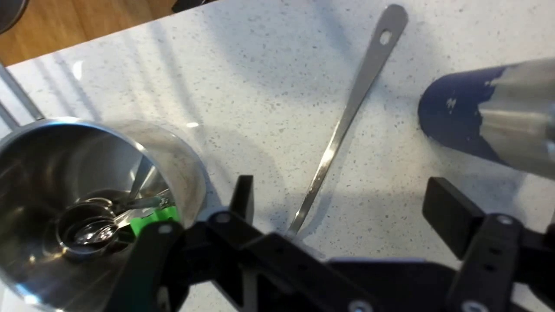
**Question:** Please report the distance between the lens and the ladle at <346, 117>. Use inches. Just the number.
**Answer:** 13

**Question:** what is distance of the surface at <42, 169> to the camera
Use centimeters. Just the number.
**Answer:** 31

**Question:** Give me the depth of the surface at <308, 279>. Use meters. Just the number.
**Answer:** 0.08

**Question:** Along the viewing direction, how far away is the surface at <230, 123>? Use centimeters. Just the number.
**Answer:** 34

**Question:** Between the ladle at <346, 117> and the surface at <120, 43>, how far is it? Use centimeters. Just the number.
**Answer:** 25

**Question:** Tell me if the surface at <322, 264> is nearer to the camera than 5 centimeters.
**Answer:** No.

